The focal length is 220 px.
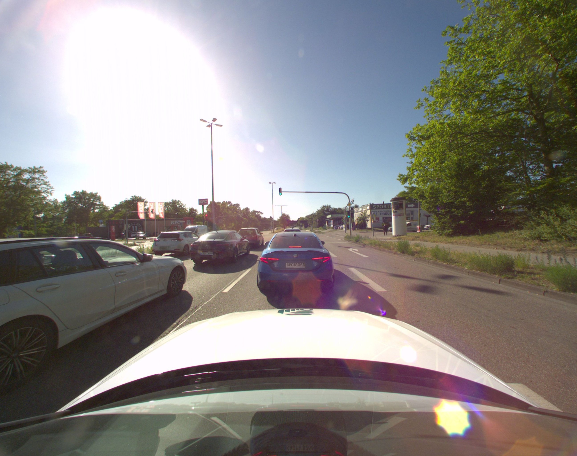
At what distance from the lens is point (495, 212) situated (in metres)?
13.1

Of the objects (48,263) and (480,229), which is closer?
(48,263)

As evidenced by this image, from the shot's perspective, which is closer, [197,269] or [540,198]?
[197,269]

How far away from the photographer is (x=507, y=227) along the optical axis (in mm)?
12353

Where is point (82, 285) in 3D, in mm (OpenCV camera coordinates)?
(-2718, 749, 2786)

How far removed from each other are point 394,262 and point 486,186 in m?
8.65

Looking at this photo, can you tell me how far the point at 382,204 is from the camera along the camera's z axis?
5494 centimetres

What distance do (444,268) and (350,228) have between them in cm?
5565

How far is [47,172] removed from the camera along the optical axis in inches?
879

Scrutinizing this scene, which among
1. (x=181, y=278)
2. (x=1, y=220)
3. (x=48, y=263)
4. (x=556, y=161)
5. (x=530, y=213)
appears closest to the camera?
(x=48, y=263)

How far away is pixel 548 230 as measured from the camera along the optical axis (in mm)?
9150

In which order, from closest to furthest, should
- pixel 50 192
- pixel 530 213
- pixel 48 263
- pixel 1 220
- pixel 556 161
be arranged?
pixel 48 263
pixel 530 213
pixel 556 161
pixel 1 220
pixel 50 192

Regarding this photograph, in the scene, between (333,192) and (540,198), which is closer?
(540,198)

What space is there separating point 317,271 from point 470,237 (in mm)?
13626

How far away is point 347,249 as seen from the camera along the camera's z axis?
14839mm

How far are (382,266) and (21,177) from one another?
108 feet

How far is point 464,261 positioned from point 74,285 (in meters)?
10.1

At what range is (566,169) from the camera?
393 inches

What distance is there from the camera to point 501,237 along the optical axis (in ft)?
37.3

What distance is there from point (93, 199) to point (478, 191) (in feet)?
346

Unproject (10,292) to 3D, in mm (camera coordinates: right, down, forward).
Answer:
(-2789, 640, 2136)

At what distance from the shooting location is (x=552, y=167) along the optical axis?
453 inches

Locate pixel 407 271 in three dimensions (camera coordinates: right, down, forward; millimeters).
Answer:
(3908, 1507, 7323)
